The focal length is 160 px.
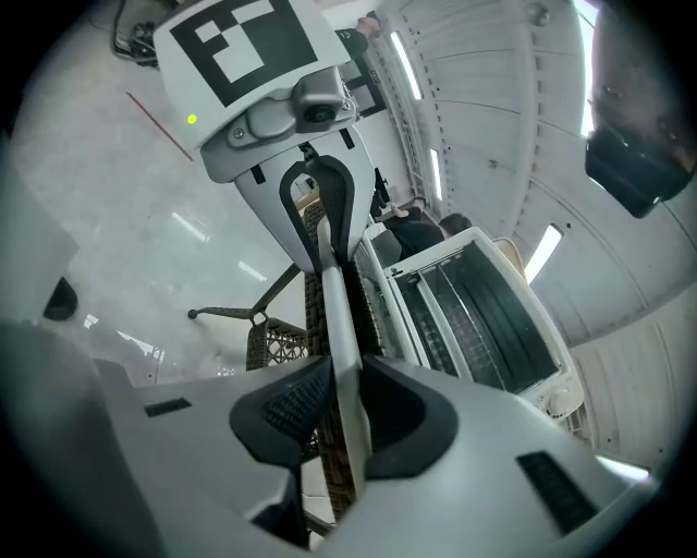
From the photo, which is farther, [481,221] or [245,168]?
[481,221]

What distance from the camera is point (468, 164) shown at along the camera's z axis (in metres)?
2.333

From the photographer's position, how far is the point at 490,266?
298 millimetres

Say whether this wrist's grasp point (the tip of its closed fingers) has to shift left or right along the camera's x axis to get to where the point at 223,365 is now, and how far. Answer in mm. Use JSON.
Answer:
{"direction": "left", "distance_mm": 525}

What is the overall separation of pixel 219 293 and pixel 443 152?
442.4 centimetres

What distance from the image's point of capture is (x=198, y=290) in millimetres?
588

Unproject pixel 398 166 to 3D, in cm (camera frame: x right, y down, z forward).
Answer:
(149.2, -342.6, 444.3)

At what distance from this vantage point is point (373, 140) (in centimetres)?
381.7

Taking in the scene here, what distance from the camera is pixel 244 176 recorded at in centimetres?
9.0

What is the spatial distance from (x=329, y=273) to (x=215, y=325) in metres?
0.765

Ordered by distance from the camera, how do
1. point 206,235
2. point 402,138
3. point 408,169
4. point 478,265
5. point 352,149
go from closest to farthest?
point 352,149, point 478,265, point 206,235, point 402,138, point 408,169

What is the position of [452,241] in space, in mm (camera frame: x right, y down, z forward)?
(239, -82, 343)

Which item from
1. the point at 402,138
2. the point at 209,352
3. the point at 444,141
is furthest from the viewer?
the point at 402,138

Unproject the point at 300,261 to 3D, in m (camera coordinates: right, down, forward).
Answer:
(-0.042, -0.013, 0.137)

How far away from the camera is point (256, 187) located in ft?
0.319

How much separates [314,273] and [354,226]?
55 millimetres

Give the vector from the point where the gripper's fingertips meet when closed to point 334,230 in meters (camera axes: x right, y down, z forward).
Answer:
(-0.007, -0.096, 0.043)

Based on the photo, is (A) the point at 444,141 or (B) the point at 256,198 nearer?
(B) the point at 256,198

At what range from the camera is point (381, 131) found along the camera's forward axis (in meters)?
3.656

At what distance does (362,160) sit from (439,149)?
422.2cm

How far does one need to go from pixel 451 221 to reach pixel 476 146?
2.442 metres

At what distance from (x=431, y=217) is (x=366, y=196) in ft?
17.765

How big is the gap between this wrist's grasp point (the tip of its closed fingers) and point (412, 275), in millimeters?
314

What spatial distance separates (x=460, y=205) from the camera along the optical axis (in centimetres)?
339.9

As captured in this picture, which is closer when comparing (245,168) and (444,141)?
(245,168)

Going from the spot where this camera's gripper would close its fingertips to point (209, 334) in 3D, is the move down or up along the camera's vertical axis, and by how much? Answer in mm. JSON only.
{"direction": "down", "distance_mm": 190}

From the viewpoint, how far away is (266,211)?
0.108 metres
